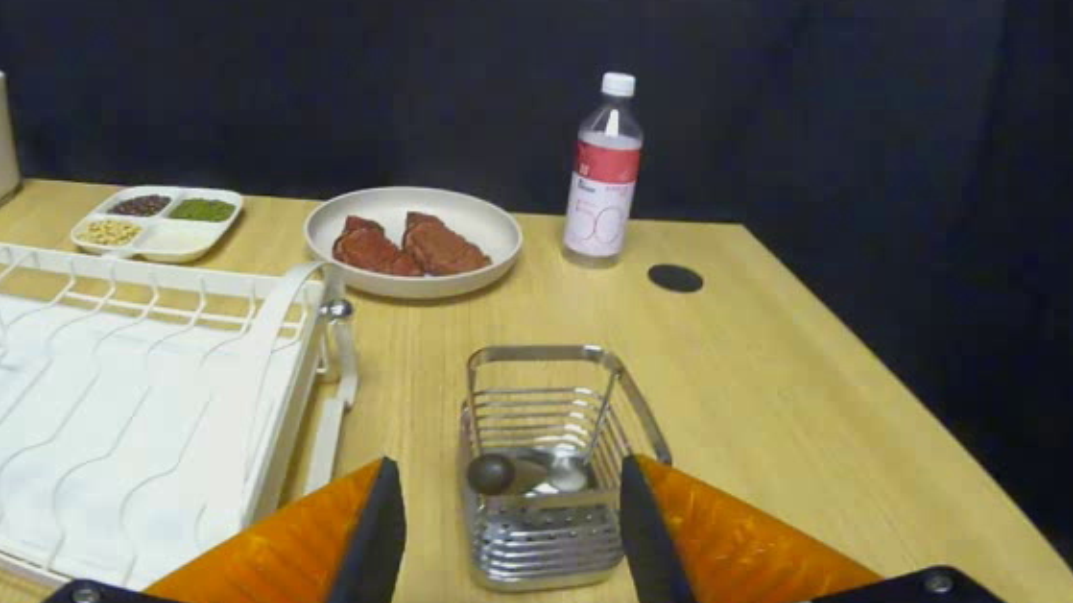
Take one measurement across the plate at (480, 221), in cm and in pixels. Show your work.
True span: about 19.6 cm
Opposite edges: (308, 242), (521, 242)
Span in pixels = 521 - 308 = 213 px
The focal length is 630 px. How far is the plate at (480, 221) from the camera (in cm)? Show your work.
Distance = focal length * true span / span in pixels = 630 * 19.6 / 213 = 58.0 cm
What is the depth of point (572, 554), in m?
0.221
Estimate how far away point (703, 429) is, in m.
0.354
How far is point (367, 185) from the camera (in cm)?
72.3
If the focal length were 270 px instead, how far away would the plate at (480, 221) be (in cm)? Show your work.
Distance = focal length * true span / span in pixels = 270 * 19.6 / 213 = 24.8 cm
